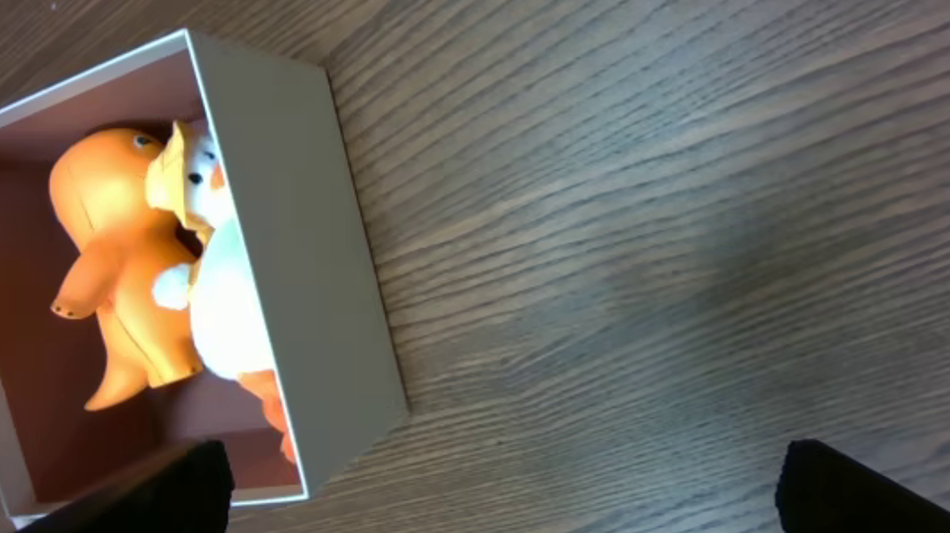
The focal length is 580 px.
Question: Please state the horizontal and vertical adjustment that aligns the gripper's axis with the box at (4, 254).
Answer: It's 26.5 centimetres left and 5.3 centimetres down.

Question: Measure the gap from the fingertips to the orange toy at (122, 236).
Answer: Roughly 27.8 centimetres.

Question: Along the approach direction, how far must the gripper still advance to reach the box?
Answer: Around 20.7 centimetres forward.

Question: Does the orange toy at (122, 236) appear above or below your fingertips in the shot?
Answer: The orange toy at (122, 236) appears above the fingertips in the shot.

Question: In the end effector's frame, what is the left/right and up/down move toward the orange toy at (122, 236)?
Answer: Go 19.2 centimetres left and 3.8 centimetres down.

